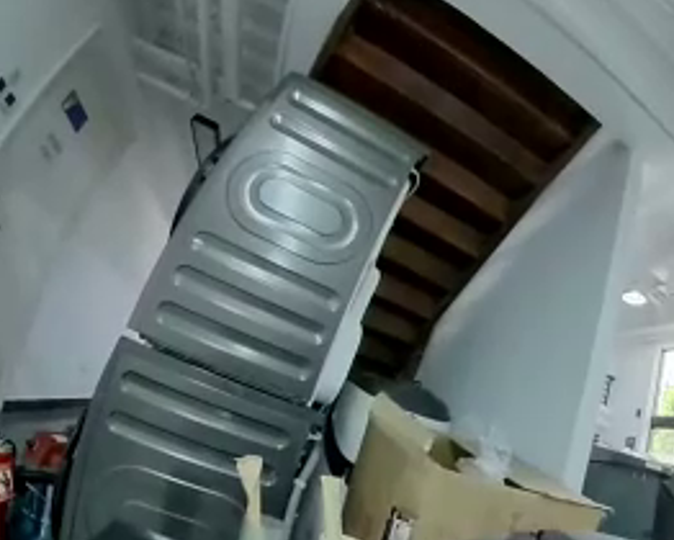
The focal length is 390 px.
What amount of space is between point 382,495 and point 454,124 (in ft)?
5.31

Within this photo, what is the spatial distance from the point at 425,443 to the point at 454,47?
163.5 cm

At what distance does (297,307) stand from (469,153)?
132.3 cm

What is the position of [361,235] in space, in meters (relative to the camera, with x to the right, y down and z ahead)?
(0.064, -0.095, 1.117)

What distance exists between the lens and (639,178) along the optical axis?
139.4cm

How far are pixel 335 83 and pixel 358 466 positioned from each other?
1693 millimetres

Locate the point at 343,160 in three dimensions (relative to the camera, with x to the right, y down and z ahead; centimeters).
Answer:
(0.9, -30.8, 116.4)

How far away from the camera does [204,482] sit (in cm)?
89.1

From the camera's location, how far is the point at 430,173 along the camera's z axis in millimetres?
1971

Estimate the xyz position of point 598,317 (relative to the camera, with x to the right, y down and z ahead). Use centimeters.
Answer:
(90.9, 14.6, 116.3)

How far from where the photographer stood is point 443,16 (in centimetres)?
164.1

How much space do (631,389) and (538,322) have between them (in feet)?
9.33

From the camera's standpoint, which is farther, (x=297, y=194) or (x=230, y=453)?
(x=297, y=194)

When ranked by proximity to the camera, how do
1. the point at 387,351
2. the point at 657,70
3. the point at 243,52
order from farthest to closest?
1. the point at 387,351
2. the point at 243,52
3. the point at 657,70

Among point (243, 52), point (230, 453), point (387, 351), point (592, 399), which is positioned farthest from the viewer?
point (387, 351)

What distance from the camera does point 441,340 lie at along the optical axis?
2601 millimetres

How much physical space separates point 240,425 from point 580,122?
75.47 inches

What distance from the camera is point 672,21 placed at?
1101mm

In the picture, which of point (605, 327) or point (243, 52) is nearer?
point (605, 327)

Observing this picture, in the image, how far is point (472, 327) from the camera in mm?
2201

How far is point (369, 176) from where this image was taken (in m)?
1.17

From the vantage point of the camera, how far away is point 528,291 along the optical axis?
1748 millimetres

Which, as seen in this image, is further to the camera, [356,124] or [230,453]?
[356,124]
